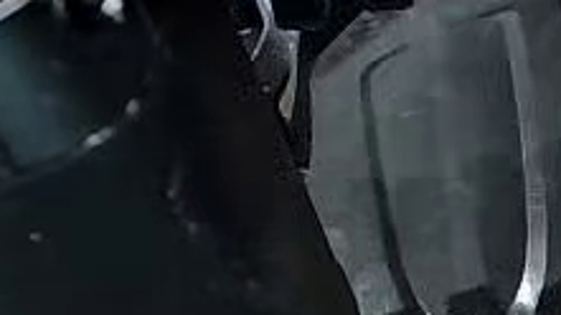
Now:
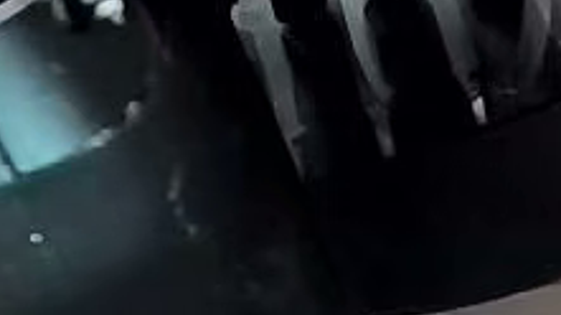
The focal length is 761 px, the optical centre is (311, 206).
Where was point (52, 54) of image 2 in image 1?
on the gripper
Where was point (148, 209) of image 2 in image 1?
on the gripper
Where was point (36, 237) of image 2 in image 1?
on the gripper
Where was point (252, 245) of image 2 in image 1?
on the gripper
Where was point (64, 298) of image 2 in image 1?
on the gripper
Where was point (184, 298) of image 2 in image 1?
on the gripper
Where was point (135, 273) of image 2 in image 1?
on the gripper
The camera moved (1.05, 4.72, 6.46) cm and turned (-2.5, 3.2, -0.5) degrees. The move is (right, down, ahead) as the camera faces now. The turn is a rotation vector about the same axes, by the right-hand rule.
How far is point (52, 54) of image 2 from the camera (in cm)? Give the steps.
In image 1: it moves with the camera, so can't triangulate
Depth: about 5.7 cm
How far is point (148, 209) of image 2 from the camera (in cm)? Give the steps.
In image 1: it moves with the camera, so can't triangulate
Depth: about 6.3 cm
